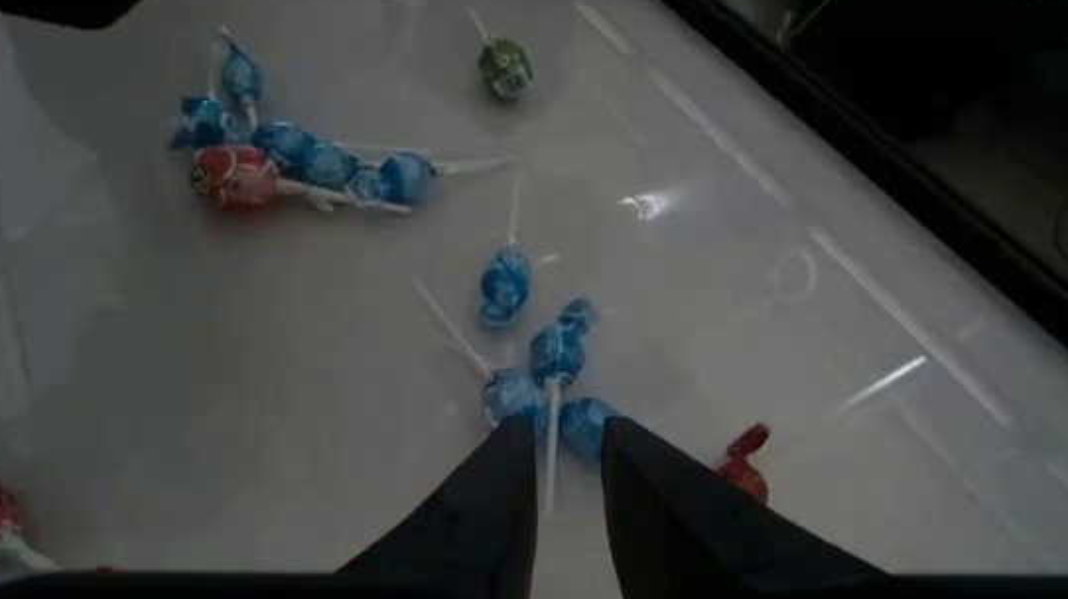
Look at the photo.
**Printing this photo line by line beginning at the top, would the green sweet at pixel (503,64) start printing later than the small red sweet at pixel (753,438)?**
No.

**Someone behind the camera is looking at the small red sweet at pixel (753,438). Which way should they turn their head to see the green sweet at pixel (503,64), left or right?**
Left.

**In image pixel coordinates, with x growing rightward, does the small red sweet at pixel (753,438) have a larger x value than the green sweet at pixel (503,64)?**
Yes.

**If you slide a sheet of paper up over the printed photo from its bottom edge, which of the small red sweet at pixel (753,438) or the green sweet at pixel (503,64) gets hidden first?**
The small red sweet.

